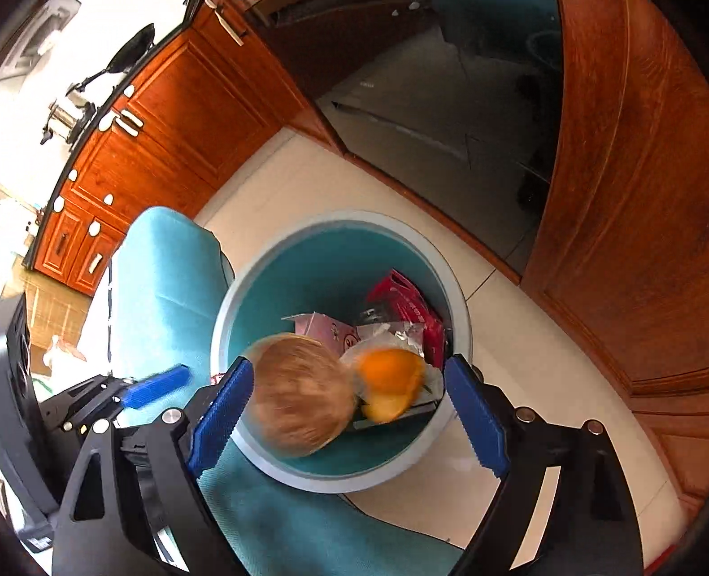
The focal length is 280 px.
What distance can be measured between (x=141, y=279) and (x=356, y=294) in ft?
0.939

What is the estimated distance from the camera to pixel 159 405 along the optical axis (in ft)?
0.597

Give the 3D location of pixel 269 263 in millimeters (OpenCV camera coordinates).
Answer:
(-86, -25, 273)

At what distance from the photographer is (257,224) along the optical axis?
954 mm

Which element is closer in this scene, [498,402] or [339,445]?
[498,402]

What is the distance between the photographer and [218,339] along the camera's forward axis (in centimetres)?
24.6

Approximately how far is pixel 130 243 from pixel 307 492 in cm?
45.9

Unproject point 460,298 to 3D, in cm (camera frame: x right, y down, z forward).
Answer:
(6.9, 0.7, 17.3)

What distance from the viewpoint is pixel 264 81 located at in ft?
2.155

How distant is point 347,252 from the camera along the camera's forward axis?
0.285 m

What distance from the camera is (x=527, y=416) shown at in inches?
2.70

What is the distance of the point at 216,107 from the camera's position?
814 mm

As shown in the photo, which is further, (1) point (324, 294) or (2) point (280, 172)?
(2) point (280, 172)

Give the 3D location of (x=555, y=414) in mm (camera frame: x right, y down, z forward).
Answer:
(393, 246, 395)

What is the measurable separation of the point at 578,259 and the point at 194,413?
1.253ft

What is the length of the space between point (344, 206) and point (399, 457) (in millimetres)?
743

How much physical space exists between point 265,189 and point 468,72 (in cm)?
96.8

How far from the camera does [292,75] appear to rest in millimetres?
494

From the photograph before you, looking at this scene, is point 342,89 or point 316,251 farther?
point 342,89

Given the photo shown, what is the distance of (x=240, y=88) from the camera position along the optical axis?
796 millimetres

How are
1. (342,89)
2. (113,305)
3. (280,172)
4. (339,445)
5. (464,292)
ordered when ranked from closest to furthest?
(339,445), (113,305), (342,89), (464,292), (280,172)

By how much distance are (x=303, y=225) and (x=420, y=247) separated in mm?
117

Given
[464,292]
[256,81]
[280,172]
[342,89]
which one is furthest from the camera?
[280,172]
